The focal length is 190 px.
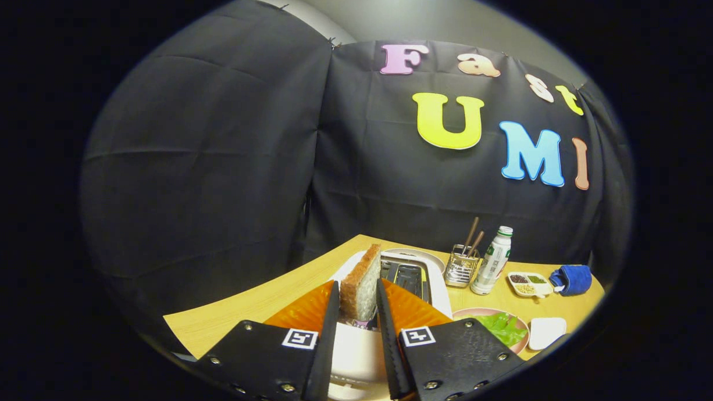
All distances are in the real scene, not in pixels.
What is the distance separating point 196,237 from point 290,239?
1.469ft

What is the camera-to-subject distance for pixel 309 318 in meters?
0.08

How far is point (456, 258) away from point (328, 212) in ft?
2.03

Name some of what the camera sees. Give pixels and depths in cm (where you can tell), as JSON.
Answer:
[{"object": "wooden table", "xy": [242, 310], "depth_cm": 25.2}, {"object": "white bottle", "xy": [493, 262], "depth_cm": 33.6}, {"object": "white toaster", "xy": [439, 292]}, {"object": "small white dish", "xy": [547, 332]}, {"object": "blue cloth", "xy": [572, 279]}, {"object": "pinkish plate", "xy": [474, 312], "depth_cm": 25.6}]

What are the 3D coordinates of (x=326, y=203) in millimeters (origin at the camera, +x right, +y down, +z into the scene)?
(-141, 14, 888)

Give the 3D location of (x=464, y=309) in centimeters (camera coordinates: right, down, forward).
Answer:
(20.8, 23.7, 26.1)

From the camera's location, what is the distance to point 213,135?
465 mm

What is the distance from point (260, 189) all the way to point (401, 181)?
1.833ft

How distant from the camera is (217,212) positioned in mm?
525

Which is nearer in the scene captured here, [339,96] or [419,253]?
[419,253]

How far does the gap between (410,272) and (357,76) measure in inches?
42.13

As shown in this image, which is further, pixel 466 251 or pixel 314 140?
pixel 314 140

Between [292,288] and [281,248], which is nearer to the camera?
[292,288]

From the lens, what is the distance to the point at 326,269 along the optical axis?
45.7cm

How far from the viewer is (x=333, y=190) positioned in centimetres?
87.2

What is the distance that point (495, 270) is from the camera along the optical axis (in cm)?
33.1

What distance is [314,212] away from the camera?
919 millimetres

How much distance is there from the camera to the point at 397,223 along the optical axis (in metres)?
0.76
